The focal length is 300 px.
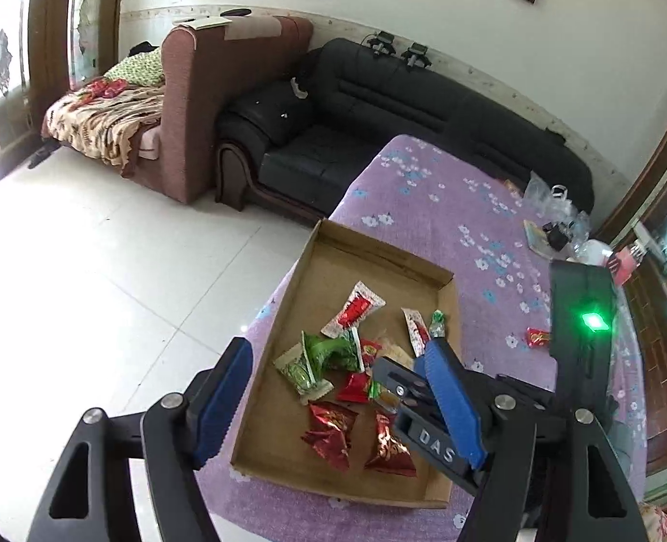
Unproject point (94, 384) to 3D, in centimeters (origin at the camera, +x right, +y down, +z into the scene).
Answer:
(-86.1, 41.1, 75.6)

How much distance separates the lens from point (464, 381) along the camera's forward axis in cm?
8.5

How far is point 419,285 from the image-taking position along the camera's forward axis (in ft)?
1.31

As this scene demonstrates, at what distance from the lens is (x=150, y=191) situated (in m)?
1.38

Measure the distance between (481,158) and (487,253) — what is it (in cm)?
108.8

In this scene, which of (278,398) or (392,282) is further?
(392,282)

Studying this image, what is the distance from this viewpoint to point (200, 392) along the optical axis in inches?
3.16

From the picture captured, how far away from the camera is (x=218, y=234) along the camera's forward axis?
1315 millimetres

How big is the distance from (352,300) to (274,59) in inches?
56.40

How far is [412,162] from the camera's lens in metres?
0.63

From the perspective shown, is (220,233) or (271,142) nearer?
(271,142)

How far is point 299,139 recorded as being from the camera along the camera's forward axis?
1275 mm

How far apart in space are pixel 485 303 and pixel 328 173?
898 mm

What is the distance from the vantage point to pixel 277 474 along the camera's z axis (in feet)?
0.69

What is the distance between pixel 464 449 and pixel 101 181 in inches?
78.58

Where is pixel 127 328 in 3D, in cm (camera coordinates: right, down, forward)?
(-79.2, 22.2, 93.0)

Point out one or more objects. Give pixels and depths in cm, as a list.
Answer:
- red snack [537, 336]: 39.1 cm
- black sofa [389, 107]: 133.9 cm
- green bag [326, 352]: 26.5 cm
- shallow cardboard tray [379, 247]: 38.0 cm
- brown armchair [215, 93]: 101.9 cm
